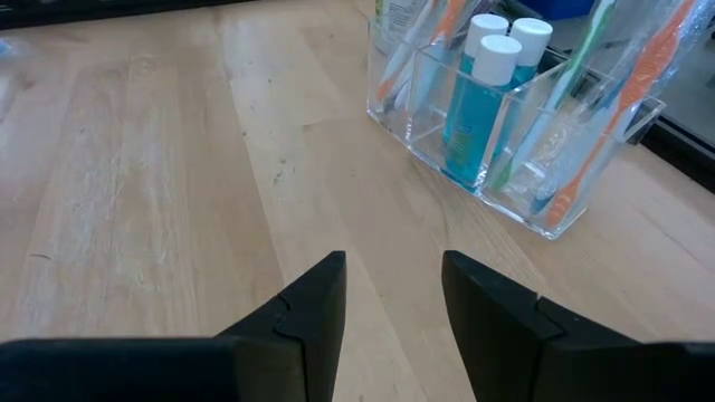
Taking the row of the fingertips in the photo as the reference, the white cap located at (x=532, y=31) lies above it.
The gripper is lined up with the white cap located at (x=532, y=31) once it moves 89 mm right and 75 mm up.
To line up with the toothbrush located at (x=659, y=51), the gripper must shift right.
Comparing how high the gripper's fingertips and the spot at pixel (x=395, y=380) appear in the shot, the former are higher.
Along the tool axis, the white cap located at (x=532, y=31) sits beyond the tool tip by 135 mm.
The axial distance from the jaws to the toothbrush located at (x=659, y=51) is 90 mm.
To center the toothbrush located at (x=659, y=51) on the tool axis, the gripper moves 132 mm right and 63 mm up.
